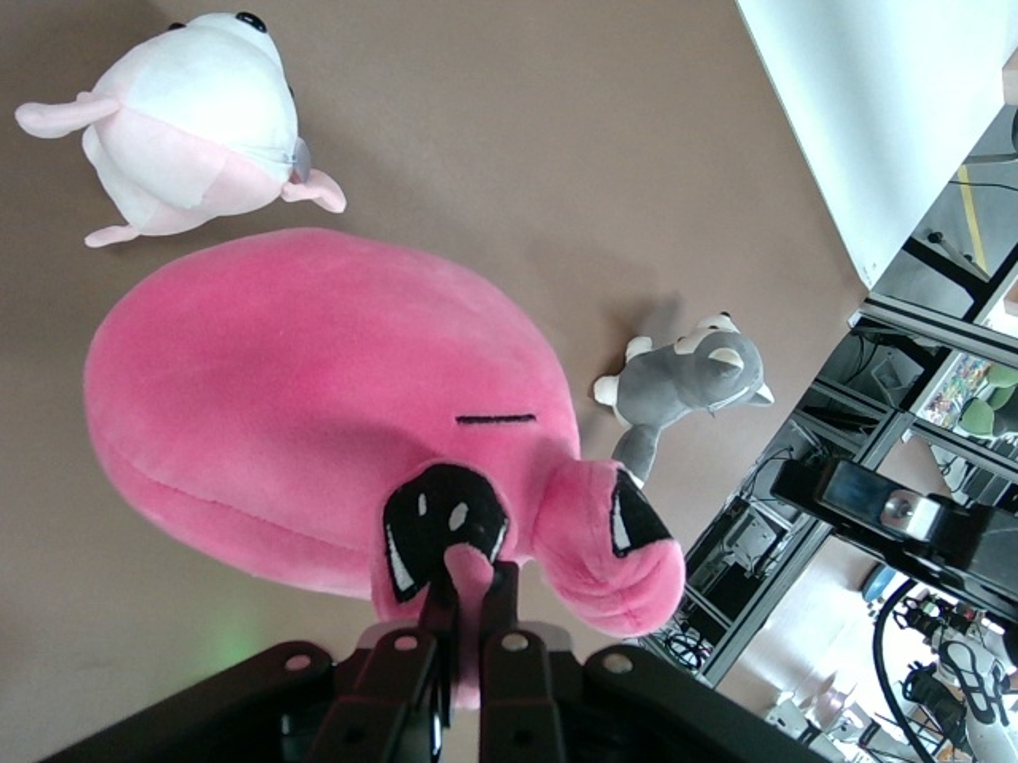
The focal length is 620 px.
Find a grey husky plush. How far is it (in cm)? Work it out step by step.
Location: (708, 372)
Opposite edges: (622, 421), (750, 341)
Size in the image = √((750 − 622)² + (421 − 341)²) = 151 px
Physical size ≈ 18.7 cm
Depth = focal length × physical size ÷ size in the image = 620 × 18.7 ÷ 151 = 76.8 cm
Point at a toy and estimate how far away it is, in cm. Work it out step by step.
Location: (326, 406)
Opposite edges: (98, 329), (663, 526)
Size in the image = √((663 − 98)² + (526 − 329)²) = 598 px
Physical size ≈ 19.6 cm
Depth = focal length × physical size ÷ size in the image = 620 × 19.6 ÷ 598 = 20.3 cm
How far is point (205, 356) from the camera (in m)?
0.191
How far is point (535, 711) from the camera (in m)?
0.091
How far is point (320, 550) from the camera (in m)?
0.183
